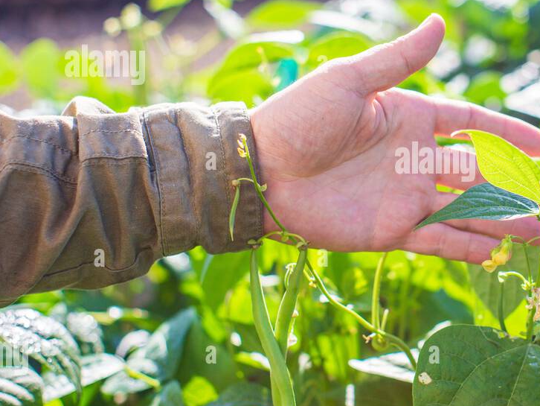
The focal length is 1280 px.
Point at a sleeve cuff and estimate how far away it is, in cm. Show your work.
Position in the image: (202, 176)
Edge pixels: (189, 104), (216, 252)
Span in pixels = sqrt((216 - 189)^2 + (252 - 104)^2) = 150 px
Physical span: about 9.2 cm
Depth = focal length * physical span / span in pixels = 1280 * 9.2 / 150 = 78.5 cm
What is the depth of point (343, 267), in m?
0.89
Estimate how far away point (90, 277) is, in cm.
78.7
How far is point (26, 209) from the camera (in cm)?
75.8
